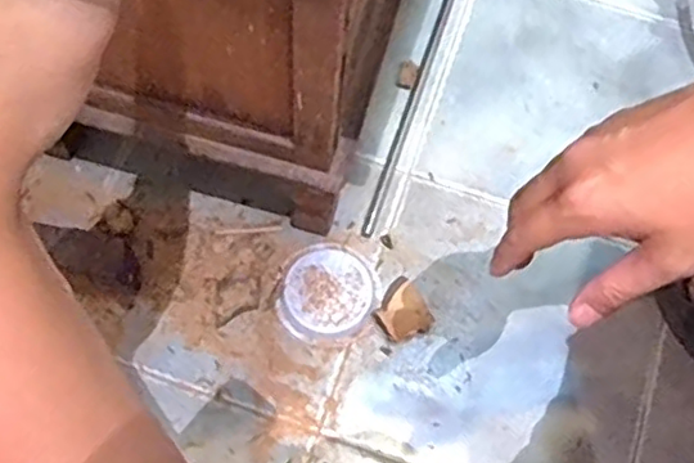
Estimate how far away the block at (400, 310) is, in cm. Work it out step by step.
Opposite edges: (391, 284), (425, 334)
Actual size: about 6.1 cm
Size in pixels = sqrt((425 - 391)^2 + (334 - 284)^2) = 60 px
Focal length: about 750 px
Distance from the camera = focal length * actual size / size in pixels = 750 * 6.1 / 60 = 76.2 cm
